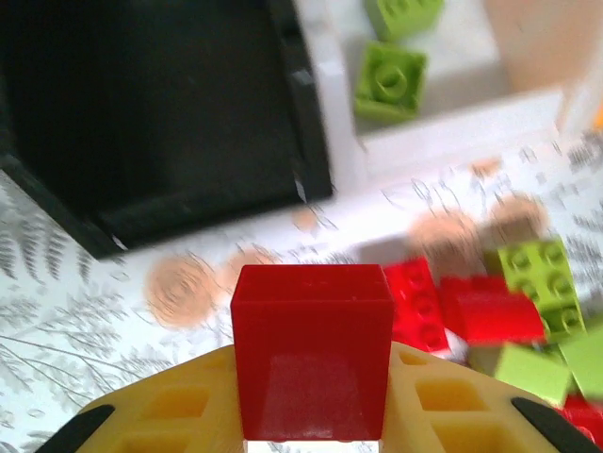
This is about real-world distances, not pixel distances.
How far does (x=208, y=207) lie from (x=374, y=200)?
3.52 inches

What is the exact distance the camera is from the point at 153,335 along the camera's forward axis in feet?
0.670

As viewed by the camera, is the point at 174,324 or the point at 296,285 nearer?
the point at 296,285

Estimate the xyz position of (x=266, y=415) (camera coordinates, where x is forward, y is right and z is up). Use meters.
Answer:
(0.075, -0.008, -0.039)

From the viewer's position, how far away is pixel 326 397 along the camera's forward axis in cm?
7.4

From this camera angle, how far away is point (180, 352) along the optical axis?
203 mm

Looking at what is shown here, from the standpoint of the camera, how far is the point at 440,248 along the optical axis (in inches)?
7.84

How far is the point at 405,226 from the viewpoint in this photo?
0.658 feet

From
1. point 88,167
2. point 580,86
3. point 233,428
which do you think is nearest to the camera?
point 233,428

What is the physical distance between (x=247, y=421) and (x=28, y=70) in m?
0.162

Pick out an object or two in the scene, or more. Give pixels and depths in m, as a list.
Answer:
- black container [151, 103]: 0.207 m
- red lego [314, 330]: 0.068 m

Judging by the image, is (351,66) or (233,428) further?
(351,66)

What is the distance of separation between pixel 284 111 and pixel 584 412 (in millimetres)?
211

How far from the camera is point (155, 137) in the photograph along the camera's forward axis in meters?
0.206

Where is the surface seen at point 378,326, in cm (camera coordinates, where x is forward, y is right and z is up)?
(6.8, 1.4, -1.8)

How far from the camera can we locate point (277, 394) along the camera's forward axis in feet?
0.241

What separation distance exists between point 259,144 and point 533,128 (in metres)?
0.134

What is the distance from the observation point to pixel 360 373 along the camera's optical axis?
0.234 ft
